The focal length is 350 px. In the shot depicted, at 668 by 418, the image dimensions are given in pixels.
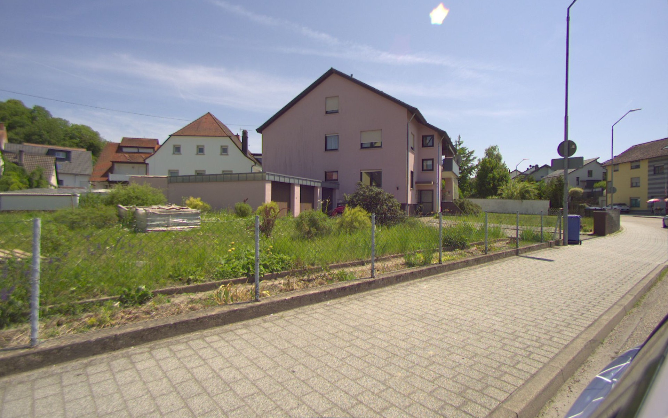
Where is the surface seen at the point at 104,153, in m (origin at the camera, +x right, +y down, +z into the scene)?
(-36.02, -8.01, 55.37)

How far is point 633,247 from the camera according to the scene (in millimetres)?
12499

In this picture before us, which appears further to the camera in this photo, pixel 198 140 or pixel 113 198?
pixel 198 140

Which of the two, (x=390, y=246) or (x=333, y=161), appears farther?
(x=333, y=161)

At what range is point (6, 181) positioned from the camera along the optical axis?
4056cm

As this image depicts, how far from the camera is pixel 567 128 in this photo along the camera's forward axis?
40.2ft

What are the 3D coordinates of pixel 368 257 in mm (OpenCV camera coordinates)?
(886, 1145, 7826)

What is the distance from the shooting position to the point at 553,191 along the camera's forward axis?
149 ft

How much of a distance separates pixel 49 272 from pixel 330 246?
4870 mm

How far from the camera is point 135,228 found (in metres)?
9.56

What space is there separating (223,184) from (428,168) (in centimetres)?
1684

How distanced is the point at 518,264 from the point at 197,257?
6.95m

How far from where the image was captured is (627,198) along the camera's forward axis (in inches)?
2106

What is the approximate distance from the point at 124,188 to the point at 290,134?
14.3 meters

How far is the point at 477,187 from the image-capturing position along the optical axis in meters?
51.1

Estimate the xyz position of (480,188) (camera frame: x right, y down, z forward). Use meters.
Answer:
(21.65, -2.27, 49.42)

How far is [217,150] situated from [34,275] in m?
43.3

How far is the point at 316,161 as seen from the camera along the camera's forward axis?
91.1 feet

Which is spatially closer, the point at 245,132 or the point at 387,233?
the point at 387,233

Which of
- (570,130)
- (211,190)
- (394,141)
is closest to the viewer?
(570,130)

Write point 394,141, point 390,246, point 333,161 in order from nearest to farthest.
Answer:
point 390,246, point 394,141, point 333,161

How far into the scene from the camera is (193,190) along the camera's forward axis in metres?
20.3

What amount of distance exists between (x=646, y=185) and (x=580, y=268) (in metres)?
58.4
